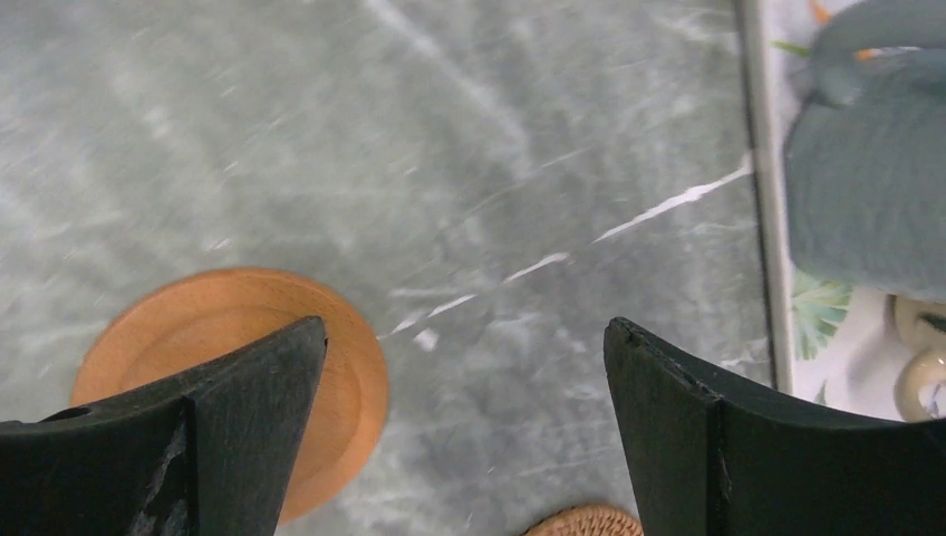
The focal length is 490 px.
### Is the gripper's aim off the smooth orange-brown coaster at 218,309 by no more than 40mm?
no

